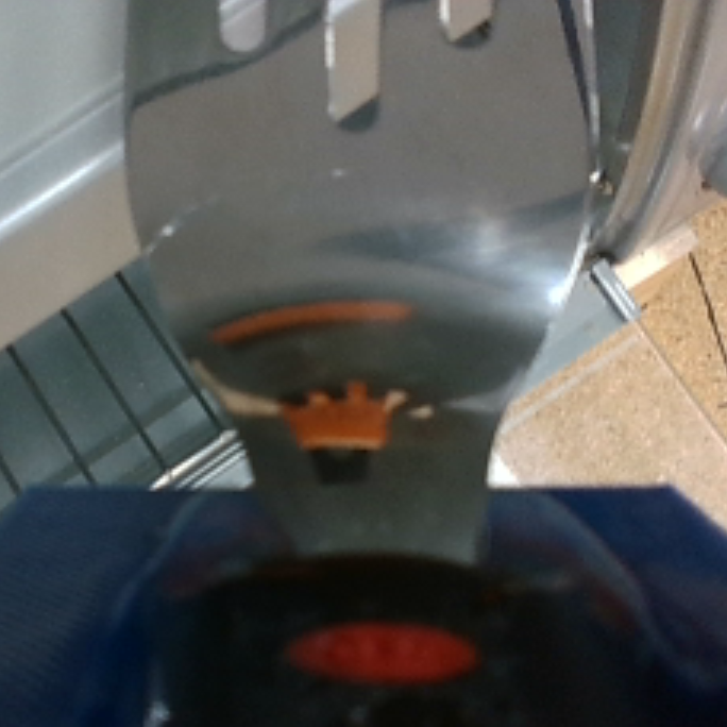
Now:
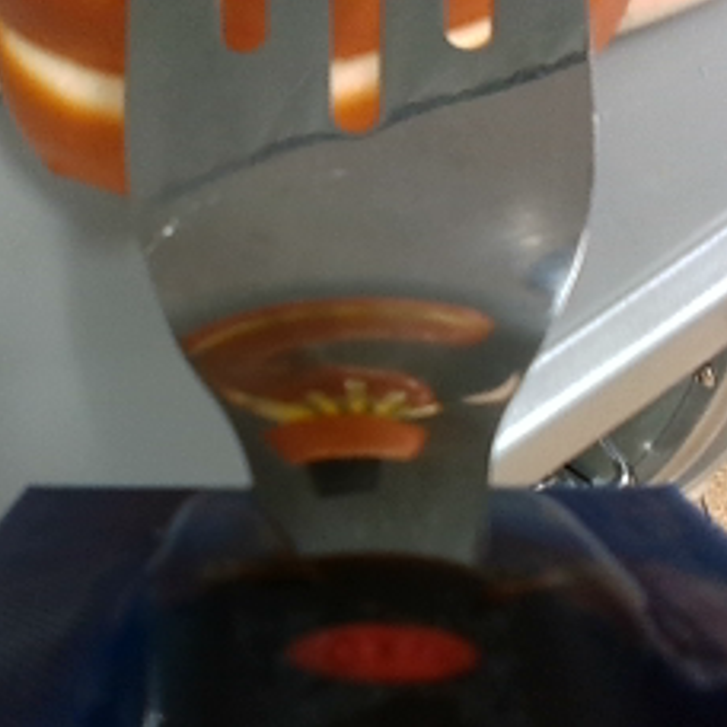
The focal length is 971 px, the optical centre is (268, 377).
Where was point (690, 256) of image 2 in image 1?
out of view
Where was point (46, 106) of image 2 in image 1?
out of view
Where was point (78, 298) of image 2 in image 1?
out of view
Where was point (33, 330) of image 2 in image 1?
out of view
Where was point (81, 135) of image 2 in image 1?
out of view
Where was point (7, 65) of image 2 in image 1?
out of view
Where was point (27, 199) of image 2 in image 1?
out of view
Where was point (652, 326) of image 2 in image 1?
out of view
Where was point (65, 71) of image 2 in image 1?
out of view
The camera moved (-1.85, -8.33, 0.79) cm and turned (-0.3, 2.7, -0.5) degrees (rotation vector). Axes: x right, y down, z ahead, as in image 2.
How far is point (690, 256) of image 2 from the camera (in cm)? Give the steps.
Same point in image 1: out of view, so can't triangulate
Depth by eye ≈ 15.7 cm
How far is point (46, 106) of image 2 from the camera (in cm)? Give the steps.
Same point in image 1: out of view, so can't triangulate
Depth by eye ≈ 13.0 cm
